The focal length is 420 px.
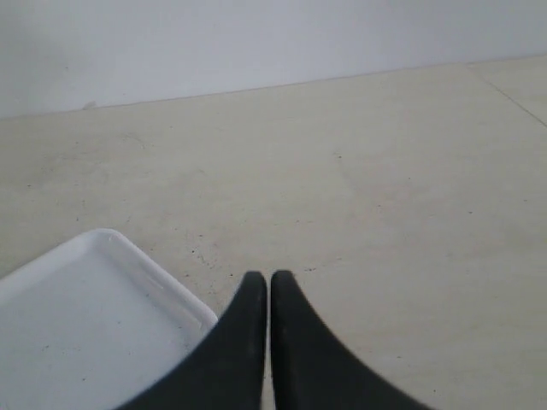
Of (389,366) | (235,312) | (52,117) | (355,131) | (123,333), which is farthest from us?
(52,117)

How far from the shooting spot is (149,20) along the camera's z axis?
22.86 inches

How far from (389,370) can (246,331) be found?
0.755 ft

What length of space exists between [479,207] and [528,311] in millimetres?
118

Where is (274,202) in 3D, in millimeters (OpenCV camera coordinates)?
(3, 17, 430)

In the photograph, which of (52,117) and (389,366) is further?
(52,117)

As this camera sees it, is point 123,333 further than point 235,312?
Yes

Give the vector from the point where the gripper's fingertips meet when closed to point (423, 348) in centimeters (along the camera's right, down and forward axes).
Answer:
(10.3, 7.9, 16.8)

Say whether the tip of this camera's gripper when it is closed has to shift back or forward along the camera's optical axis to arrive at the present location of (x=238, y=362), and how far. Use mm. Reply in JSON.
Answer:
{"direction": "back", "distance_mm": 48}

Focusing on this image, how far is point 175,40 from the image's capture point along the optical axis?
0.60 metres

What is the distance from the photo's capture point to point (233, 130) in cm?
56.4

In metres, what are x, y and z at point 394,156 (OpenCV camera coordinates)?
(0.139, -0.033, 0.481)

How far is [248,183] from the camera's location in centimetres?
46.2

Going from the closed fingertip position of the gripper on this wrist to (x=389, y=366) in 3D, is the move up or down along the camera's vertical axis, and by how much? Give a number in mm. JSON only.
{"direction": "down", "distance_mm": 87}

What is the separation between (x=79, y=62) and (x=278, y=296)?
0.61 metres

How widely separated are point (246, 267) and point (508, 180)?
0.921 ft

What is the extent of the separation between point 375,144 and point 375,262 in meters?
0.19

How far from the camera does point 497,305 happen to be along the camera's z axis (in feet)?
1.02

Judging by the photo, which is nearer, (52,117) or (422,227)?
(422,227)

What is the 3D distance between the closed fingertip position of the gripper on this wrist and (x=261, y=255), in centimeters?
25.3

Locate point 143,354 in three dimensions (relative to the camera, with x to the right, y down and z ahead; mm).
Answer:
(-92, 120, 302)

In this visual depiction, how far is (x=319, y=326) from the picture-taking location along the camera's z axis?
0.281 feet

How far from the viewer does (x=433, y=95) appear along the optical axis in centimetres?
60.1

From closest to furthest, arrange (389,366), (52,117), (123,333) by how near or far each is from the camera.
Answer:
1. (389,366)
2. (123,333)
3. (52,117)

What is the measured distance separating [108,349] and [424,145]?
0.39 m

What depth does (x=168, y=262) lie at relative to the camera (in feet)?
1.22

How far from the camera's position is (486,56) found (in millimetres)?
692
